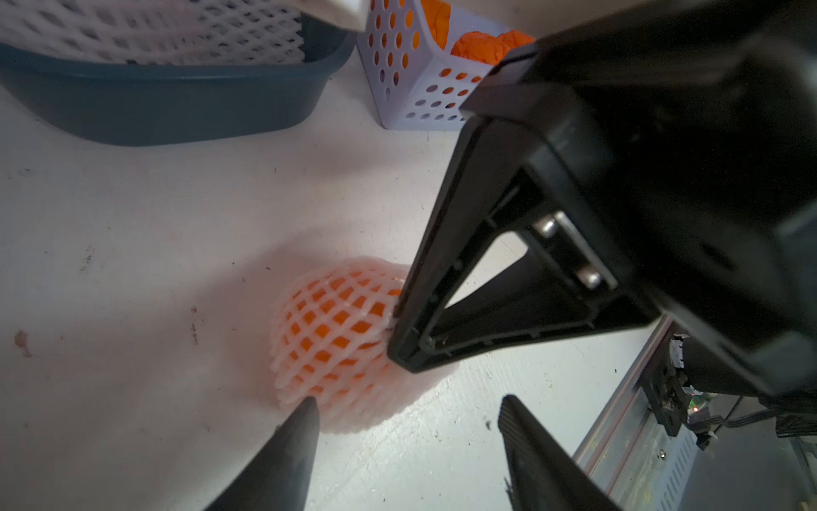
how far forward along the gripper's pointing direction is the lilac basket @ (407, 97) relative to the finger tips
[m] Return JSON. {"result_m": 0.159}
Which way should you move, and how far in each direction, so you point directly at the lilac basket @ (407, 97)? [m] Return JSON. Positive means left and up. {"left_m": 0.002, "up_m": 0.088}
